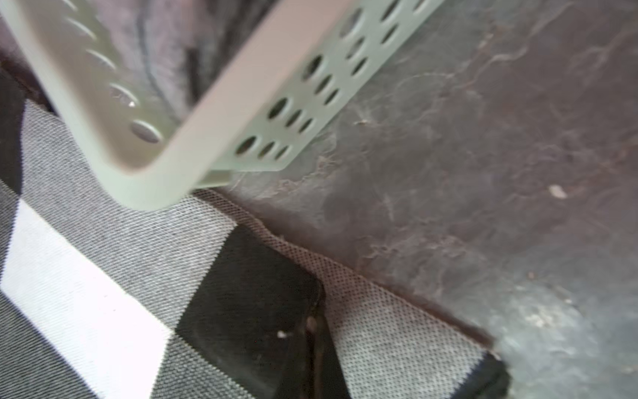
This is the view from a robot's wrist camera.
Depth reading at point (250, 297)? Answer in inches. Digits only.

5.1

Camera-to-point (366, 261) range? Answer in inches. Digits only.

4.9

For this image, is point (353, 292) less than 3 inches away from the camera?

no

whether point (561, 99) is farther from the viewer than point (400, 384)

no

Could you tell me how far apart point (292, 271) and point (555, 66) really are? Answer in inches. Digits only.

5.4

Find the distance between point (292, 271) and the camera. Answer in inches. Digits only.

5.0

